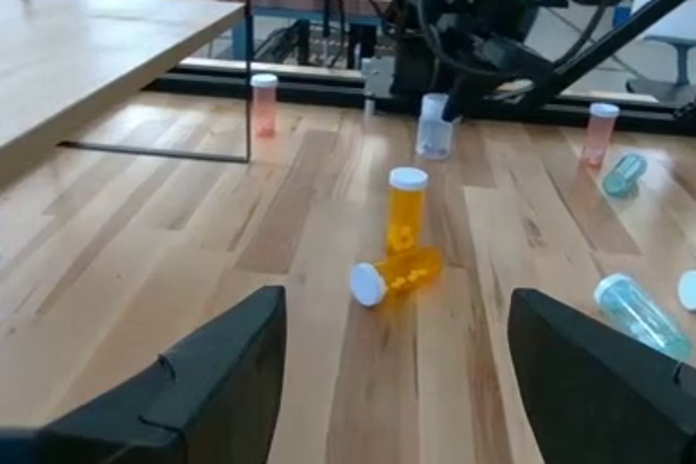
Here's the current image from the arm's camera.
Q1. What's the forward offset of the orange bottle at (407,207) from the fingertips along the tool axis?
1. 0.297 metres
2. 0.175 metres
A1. 1

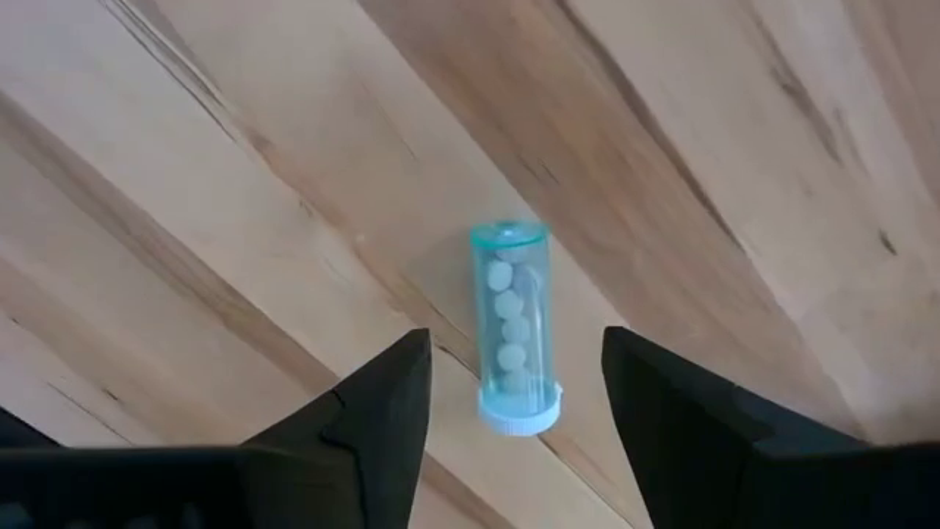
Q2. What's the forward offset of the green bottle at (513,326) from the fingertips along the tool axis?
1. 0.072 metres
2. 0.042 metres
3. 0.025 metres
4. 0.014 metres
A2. 2

